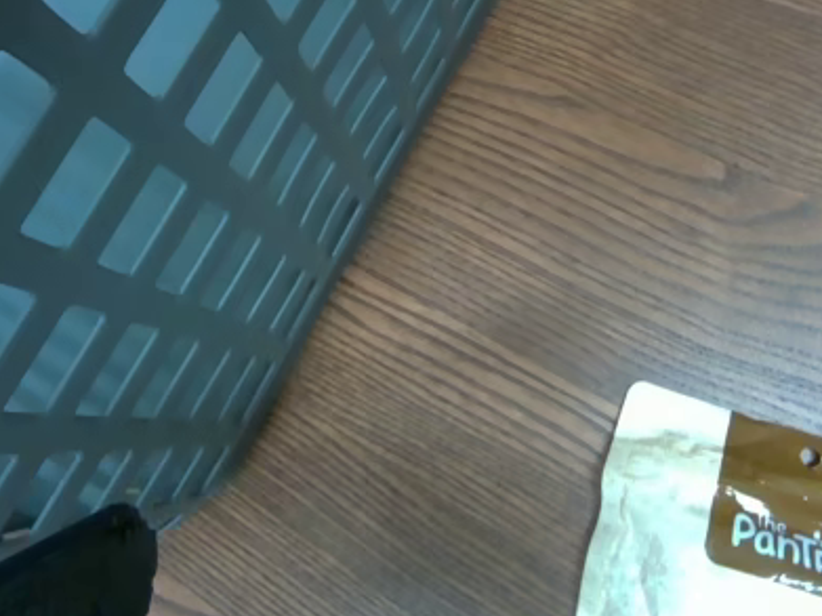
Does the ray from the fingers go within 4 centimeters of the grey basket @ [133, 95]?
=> no
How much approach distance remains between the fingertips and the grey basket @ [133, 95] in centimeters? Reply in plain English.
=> The grey basket @ [133, 95] is 7.3 centimeters ahead.
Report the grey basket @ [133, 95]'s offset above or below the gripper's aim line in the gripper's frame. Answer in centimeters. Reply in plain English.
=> The TCP, moving up or down in the tool frame to center on the grey basket @ [133, 95], needs to go 4.9 centimeters up.
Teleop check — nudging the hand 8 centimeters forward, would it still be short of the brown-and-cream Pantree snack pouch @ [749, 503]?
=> yes
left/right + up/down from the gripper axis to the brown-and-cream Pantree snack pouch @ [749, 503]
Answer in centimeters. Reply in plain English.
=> Move the gripper 9.6 centimeters to the right and 11.4 centimeters down.
